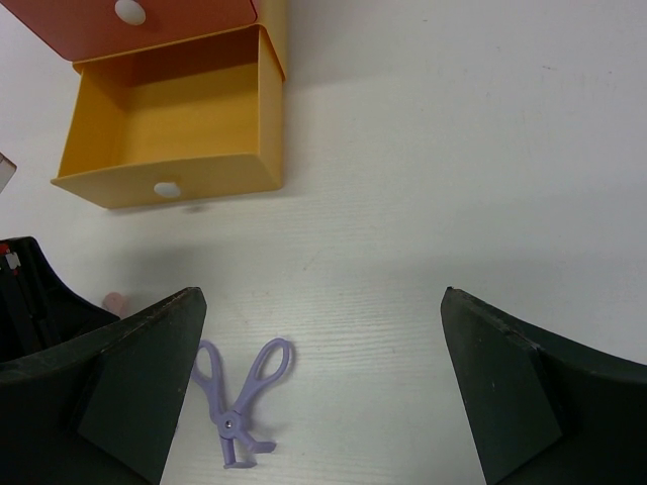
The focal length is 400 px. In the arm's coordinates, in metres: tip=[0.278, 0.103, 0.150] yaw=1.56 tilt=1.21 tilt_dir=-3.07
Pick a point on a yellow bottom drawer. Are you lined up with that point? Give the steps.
Yellow bottom drawer: pixel (167, 132)
Going straight down, the gripper lands at: (367, 340)
Offset right in the image ≈ -0.191 m
Offset up in the image ≈ 0.206 m
Image right, in the arm's axes = (cos(yaw), sin(yaw)) = (cos(1.56), sin(1.56)) = (0.011, 1.000)
Image up, in the arm's axes = (-sin(yaw), cos(yaw)) = (-1.000, 0.011)
Move = offset right · image right + offset up · image up = -0.191 · (0.011, 1.000) + 0.206 · (-1.000, 0.011) = (-0.208, -0.189) m
Goal = tip + move = (0.278, 0.103) + (-0.208, -0.189) = (0.070, -0.086) m
Length of the move = √((-0.208)² + (-0.189)²) = 0.281 m
Lined up (within 0.02 m)? 0.281 ≥ 0.02, so no
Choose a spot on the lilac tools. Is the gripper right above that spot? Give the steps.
Lilac tools: pixel (232, 424)
Going straight down, the gripper lands at: (367, 340)
Offset right in the image ≈ -0.095 m
Offset up in the image ≈ -0.058 m
Image right, in the arm's axes = (cos(yaw), sin(yaw)) = (cos(1.56), sin(1.56)) = (0.011, 1.000)
Image up, in the arm's axes = (-sin(yaw), cos(yaw)) = (-1.000, 0.011)
Move = offset right · image right + offset up · image up = -0.095 · (0.011, 1.000) + (-0.058) · (-1.000, 0.011) = (0.057, -0.096) m
Goal = tip + move = (0.278, 0.103) + (0.057, -0.096) = (0.335, 0.007) m
Length of the move = √(0.057² + (-0.096)²) = 0.112 m
Lined up (within 0.02 m)? 0.112 ≥ 0.02, so no
